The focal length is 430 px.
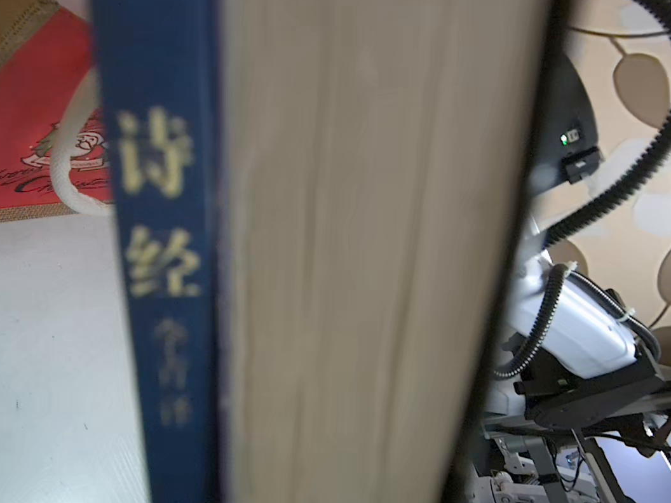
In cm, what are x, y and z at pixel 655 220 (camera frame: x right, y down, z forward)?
(45.0, -4.1, 71.8)

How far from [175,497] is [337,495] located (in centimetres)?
2.2

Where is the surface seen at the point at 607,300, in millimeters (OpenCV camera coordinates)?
(234, 42, 431)

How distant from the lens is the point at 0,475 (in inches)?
11.18

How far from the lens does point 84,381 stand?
0.375 meters

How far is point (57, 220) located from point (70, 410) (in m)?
0.185

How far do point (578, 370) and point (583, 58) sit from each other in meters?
0.452

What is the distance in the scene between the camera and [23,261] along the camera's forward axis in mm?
355

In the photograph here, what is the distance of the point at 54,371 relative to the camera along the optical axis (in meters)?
0.351

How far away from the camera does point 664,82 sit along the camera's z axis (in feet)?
2.210

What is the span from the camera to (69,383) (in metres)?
0.360

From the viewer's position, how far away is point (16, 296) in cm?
33.9

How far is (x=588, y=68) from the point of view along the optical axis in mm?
687

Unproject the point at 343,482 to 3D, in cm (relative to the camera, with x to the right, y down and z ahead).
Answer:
(0.1, 3.0, 5.8)

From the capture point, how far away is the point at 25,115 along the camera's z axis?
0.815 feet
